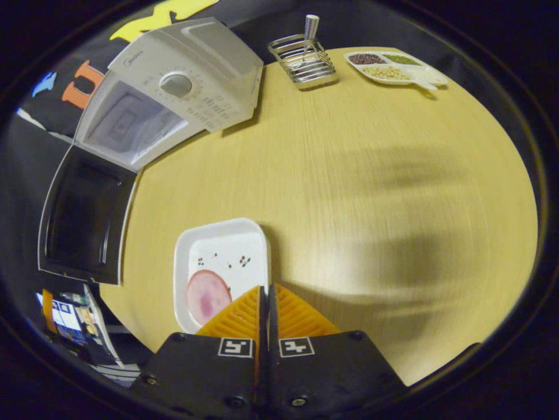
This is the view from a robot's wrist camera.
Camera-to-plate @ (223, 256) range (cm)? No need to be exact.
approximately 19 centimeters

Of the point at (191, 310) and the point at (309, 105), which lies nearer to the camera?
the point at (191, 310)

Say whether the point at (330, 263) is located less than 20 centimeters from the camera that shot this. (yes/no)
yes

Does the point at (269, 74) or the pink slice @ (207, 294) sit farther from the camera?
the point at (269, 74)

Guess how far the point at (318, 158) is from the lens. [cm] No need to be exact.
approximately 19 centimeters

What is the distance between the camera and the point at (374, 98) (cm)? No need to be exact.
approximately 18 centimeters

